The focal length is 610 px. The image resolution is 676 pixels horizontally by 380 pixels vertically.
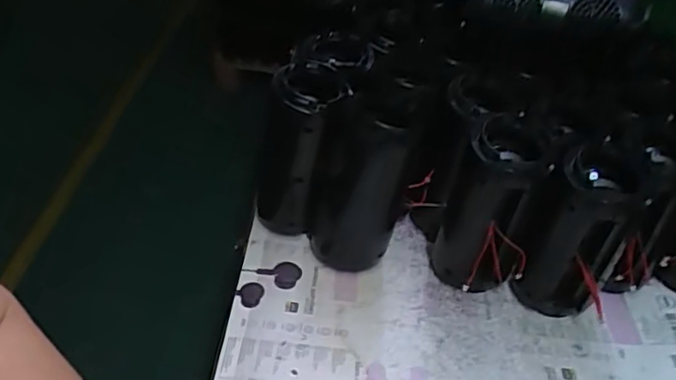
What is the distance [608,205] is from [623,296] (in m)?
0.148

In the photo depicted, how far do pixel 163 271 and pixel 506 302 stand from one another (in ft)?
2.915

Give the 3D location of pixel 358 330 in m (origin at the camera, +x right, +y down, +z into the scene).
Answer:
(0.015, 0.107, 0.462)

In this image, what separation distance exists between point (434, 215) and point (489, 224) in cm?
9.2

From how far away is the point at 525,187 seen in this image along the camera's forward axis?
0.426m

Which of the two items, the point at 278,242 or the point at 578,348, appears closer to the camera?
the point at 578,348

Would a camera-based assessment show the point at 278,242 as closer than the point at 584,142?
No

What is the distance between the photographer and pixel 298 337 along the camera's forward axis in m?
0.453

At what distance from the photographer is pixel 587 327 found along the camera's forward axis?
489 millimetres

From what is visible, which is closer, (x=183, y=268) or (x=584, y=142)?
(x=584, y=142)

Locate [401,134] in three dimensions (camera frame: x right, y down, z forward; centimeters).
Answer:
(4.5, -3.9, 43.4)

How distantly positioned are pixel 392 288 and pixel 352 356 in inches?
3.02

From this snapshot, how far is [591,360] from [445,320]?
113 mm

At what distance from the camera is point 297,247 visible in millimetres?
526

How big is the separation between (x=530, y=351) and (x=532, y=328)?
0.023 m

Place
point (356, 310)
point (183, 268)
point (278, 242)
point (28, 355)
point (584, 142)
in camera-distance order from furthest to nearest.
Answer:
point (183, 268) > point (278, 242) > point (356, 310) > point (584, 142) > point (28, 355)

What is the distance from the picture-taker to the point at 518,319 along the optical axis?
489 millimetres

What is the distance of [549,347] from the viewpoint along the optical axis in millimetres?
469

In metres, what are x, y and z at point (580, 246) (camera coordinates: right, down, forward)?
(0.176, 0.041, 0.441)

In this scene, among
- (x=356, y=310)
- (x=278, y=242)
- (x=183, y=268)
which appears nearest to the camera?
(x=356, y=310)

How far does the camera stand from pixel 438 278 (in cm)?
51.2

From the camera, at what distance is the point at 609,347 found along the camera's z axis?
474mm

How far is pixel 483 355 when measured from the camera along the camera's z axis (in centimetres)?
45.8
